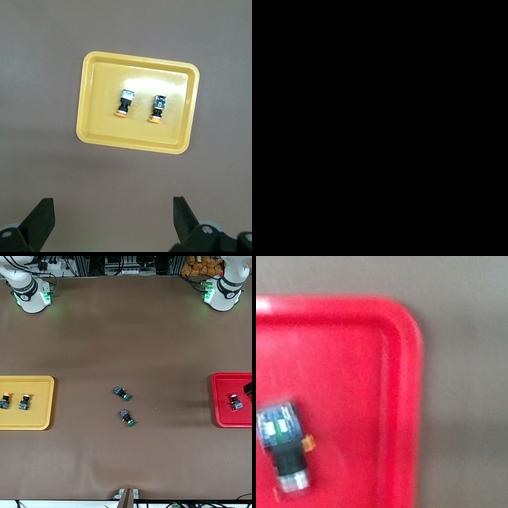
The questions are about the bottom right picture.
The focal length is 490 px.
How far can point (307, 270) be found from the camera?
15.37 inches

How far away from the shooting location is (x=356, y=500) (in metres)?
0.424

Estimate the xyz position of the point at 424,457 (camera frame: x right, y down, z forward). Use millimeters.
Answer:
(35, 65, 424)

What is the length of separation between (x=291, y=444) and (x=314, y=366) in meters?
0.069

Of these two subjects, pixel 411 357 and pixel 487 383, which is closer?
pixel 411 357

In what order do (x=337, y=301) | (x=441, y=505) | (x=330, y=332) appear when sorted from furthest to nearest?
(x=441, y=505), (x=330, y=332), (x=337, y=301)

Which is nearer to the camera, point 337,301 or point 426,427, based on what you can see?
point 337,301

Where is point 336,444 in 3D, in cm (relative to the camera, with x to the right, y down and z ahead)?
(-4.0, 5.4, 41.5)

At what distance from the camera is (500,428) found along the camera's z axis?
42.5 centimetres

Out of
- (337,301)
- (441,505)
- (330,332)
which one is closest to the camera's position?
(337,301)

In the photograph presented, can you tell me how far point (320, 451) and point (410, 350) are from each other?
11.7 centimetres

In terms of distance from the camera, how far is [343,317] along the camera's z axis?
14.91 inches

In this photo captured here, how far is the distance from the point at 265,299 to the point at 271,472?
0.500 ft

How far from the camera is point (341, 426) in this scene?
0.413 metres

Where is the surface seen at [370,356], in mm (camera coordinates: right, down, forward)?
(-11, -21, 406)

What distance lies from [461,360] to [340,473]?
139 millimetres

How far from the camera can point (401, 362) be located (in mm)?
383

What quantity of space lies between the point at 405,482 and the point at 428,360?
102mm

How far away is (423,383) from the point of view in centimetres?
41.3

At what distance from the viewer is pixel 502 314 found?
0.410m

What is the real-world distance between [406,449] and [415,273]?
140mm

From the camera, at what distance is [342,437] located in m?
0.415
